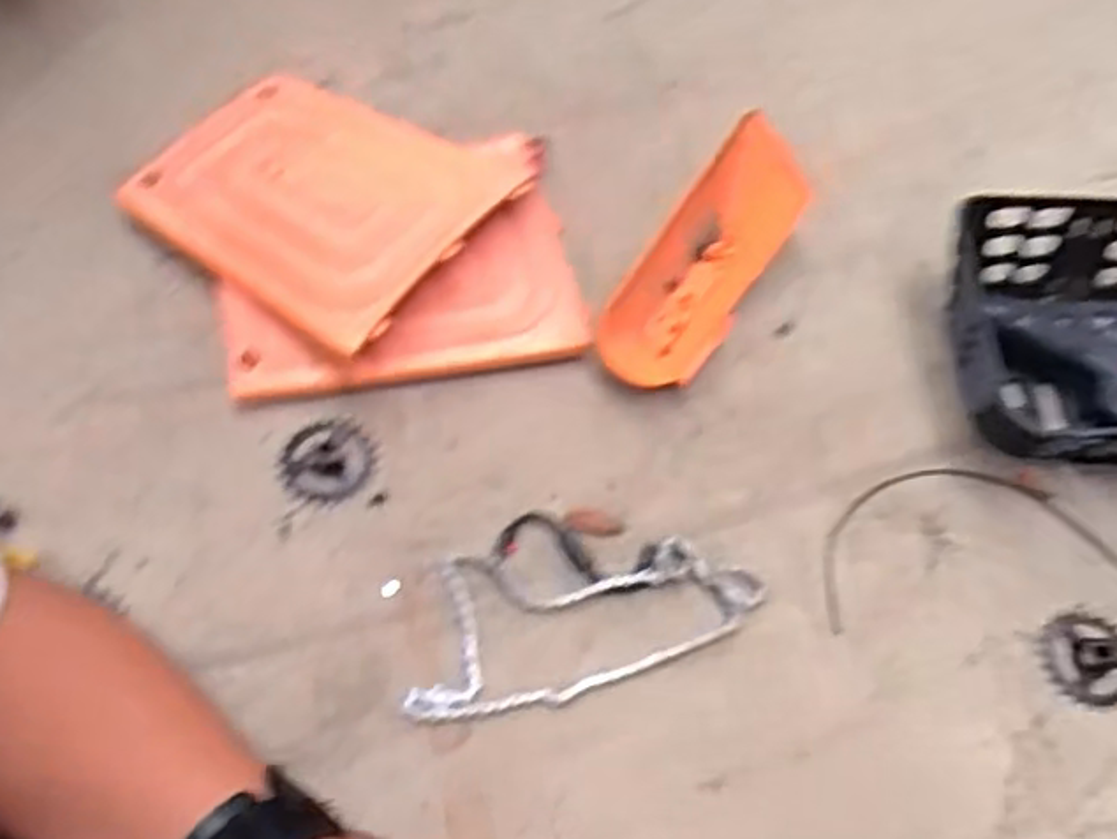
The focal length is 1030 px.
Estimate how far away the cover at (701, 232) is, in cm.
102.5
